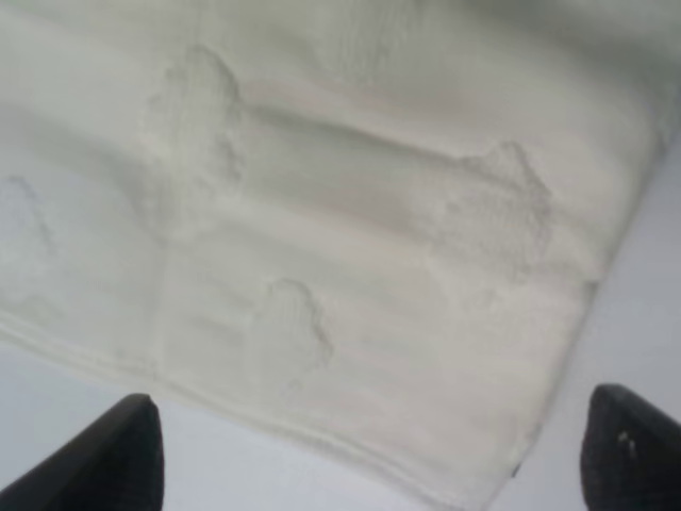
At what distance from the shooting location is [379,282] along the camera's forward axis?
18.4 cm

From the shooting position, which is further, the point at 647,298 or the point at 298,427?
the point at 298,427

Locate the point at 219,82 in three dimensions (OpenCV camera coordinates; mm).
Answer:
(-32, -46, 176)

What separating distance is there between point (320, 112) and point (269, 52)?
2.0cm

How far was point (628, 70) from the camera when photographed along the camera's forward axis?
15.4 cm

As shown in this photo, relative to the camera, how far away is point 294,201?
0.598 ft

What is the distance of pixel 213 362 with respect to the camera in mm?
206

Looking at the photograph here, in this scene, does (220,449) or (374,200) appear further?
(220,449)

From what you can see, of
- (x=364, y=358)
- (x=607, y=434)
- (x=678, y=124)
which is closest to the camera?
(x=607, y=434)

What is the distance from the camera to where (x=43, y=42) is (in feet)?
0.603

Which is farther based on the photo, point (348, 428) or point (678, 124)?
point (348, 428)

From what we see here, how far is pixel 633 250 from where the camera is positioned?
16.7cm

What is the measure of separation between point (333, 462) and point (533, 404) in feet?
0.216

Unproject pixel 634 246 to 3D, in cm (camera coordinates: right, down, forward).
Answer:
(7.5, -0.1, 16.6)

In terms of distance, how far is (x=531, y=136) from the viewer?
6.41 inches

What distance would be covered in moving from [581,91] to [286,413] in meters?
0.127

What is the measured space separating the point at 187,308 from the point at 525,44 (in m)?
0.122

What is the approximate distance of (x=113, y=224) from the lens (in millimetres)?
198

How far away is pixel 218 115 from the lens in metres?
0.179

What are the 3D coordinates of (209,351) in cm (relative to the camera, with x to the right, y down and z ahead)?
(-4.1, 3.2, 20.5)

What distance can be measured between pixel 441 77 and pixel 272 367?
100 mm

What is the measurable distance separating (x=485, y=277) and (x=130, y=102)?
0.111 metres

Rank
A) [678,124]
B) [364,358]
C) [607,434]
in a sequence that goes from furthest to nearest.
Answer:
[364,358] → [678,124] → [607,434]
